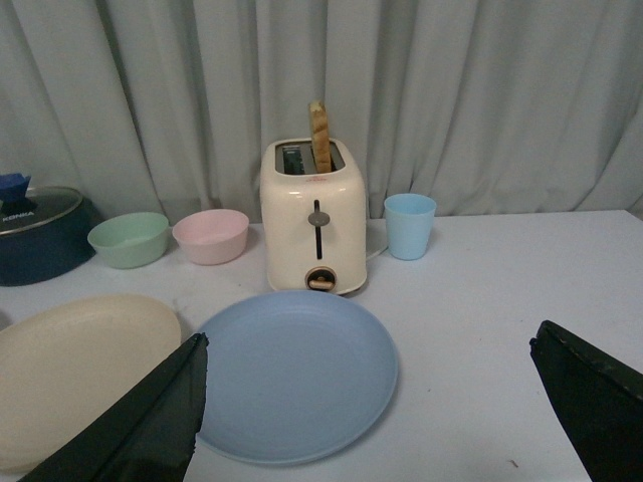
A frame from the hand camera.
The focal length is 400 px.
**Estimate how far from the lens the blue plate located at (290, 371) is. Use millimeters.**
Roughly 429 millimeters.

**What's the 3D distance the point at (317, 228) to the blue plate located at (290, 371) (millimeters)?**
I'd say 161 millimeters.

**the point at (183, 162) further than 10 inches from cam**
Yes.

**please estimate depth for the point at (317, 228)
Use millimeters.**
It's 464 millimeters away.

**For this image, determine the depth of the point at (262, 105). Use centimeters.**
Roughly 59.5 centimeters.

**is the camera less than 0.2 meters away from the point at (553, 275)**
No.

